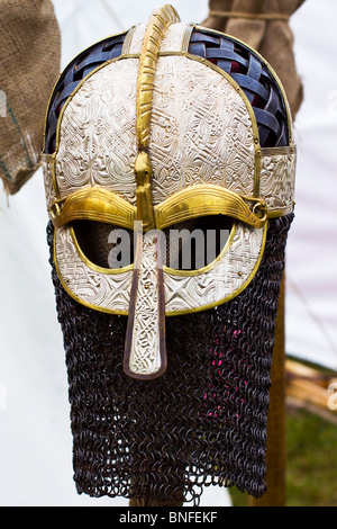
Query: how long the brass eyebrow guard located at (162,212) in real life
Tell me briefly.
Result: 18.7 cm.
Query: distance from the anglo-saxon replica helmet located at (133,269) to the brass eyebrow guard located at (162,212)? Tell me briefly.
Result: They're about 5.6 cm apart.
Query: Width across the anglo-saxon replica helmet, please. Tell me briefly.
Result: My estimate is 20.8 cm.
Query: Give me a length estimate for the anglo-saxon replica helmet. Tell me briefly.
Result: Maybe 44.7 cm.
